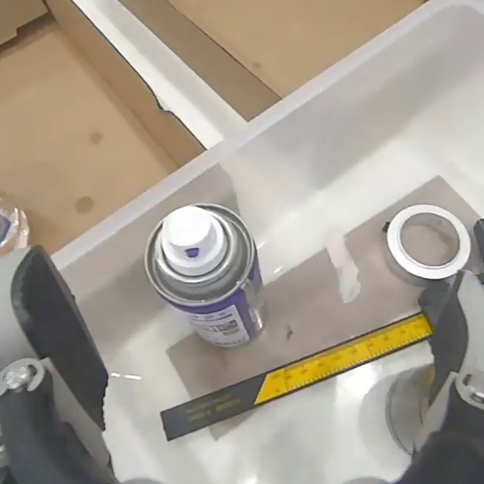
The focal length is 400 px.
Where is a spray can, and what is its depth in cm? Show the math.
Pixel: (200, 257)
Edge pixels: (152, 284), (258, 269)
Apparent span = √((258 − 152)² + (284 − 269)²) = 107 px
Physical span ≈ 4.1 cm
Distance = focal length × physical span ÷ apparent span = 400 × 4.1 ÷ 107 = 15.3 cm
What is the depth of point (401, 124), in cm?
27.9
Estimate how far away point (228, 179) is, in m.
0.19
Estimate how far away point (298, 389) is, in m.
0.22
